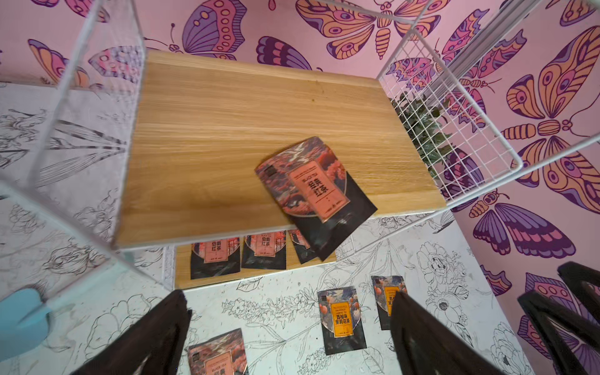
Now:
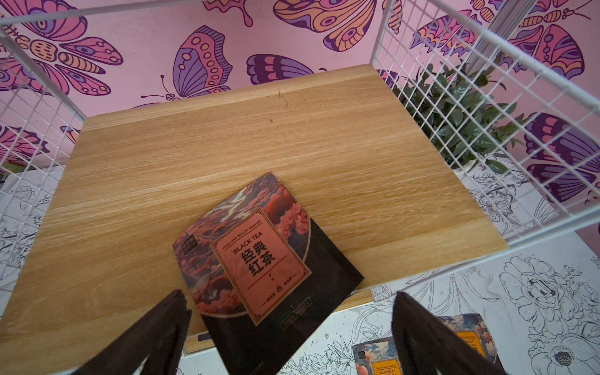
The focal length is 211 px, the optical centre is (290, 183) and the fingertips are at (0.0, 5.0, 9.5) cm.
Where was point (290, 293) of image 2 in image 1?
[340, 209]
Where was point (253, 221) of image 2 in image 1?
[311, 165]
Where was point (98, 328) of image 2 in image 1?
[211, 214]
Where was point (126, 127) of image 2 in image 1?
[192, 71]
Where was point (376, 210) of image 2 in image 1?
[382, 174]
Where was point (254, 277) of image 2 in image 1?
[317, 197]
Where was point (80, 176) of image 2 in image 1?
[160, 101]
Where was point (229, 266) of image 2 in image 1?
[301, 188]
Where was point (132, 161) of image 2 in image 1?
[205, 101]
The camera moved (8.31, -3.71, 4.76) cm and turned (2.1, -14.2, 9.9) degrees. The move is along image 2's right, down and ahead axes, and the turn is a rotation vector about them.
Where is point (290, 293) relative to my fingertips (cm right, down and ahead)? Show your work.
Match in image 1: (340, 209)
Lens distortion: small
With the camera's turn undone = (340, 209) rotated by (-2.1, 14.2, -9.9) degrees = (405, 205)
Disparity in x = 405 − 290 = 115 px
Pixels from centre = 405 − 290 = 115 px
Depth = (focal length × move right − pixels from centre × move ahead) / disparity = (211 × 8.31 − 115 × 4.76) / 115 = (1753.41 − 547.4) / 115 = 1206.01 / 115 = 10.5 cm
Right of the camera ≈ 0.0 cm
Down from the camera ≈ 5.1 cm
Offset = (right, down, depth) − fingertips = (0.0, 5.1, 10.5) − (0.0, 5.0, 9.5) = (0.0, 0.1, 1.0) cm
Would closing now pinch that exact spot? maybe
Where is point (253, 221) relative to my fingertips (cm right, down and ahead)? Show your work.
Match in image 1: (311, 165)
Lens distortion: small
With the camera's turn undone = (311, 165) rotated by (-2.1, 14.2, -9.9) degrees = (363, 164)
Disparity in x = 363 − 253 = 110 px
Pixels from centre = 363 − 290 = 73 px
Depth = (focal length × move right − pixels from centre × move ahead) / disparity = (211 × 8.31 − 73 × 4.76) / 110 = (1753.41 − 347.48) / 110 = 1405.93 / 110 = 12.8 cm
Right of the camera ≈ -2.2 cm
Down from the camera ≈ 2.1 cm
Offset = (right, down, depth) − fingertips = (-2.2, 2.1, 12.8) − (0.0, 5.0, 9.5) = (-2.2, -2.9, 3.3) cm
Would closing now pinch that exact spot? no
